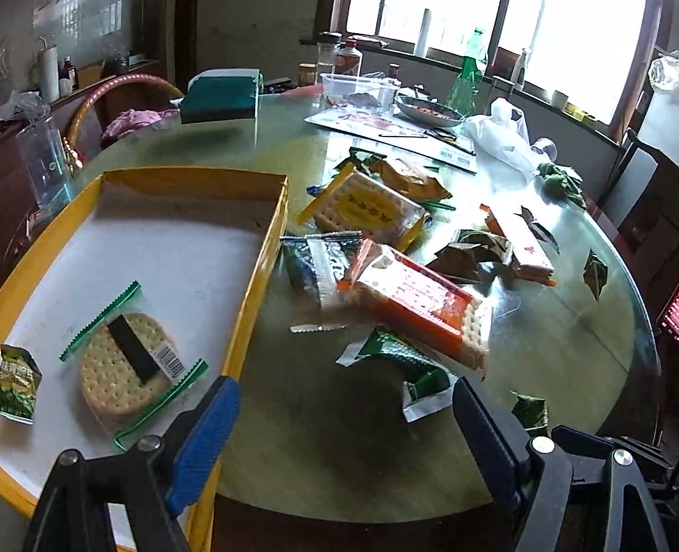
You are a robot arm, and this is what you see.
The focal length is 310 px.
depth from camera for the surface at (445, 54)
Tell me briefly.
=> Around 131.0 cm.
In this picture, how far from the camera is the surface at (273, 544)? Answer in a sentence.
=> It's roughly 13.6 cm from the lens.
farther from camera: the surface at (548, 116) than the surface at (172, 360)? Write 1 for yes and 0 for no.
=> 1
